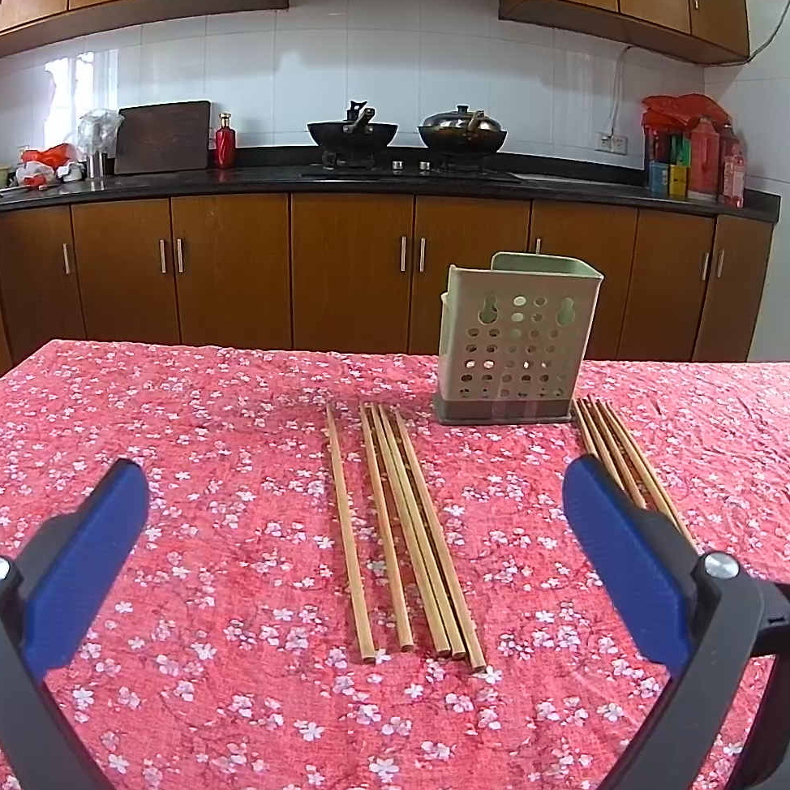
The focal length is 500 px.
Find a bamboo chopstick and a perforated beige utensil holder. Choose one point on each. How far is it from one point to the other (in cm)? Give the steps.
Bamboo chopstick: pixel (390, 467), depth ~ 36.3 cm
Perforated beige utensil holder: pixel (516, 320), depth ~ 39.5 cm
Gap in the image plane ~ 15.2 cm
Depth gap = 39.5 - 36.3 = 3.2 cm
Total distance = sqrt(gap in the image plane**2 + depth gap**2) = sqrt(15.2**2 + 3.2**2) = 15.5 cm
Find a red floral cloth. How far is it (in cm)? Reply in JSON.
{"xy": [219, 690], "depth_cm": 18.4}
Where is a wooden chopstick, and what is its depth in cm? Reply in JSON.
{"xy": [336, 460], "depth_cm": 37.1}
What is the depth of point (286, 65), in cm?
181.1
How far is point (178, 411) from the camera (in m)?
0.432
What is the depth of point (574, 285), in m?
0.381
